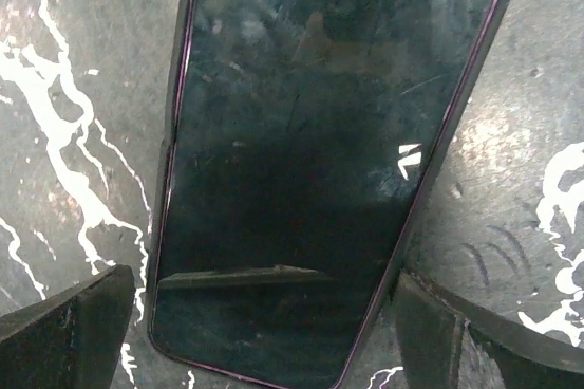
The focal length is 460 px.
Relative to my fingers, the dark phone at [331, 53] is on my right.
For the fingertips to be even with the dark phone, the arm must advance 2.8 cm.
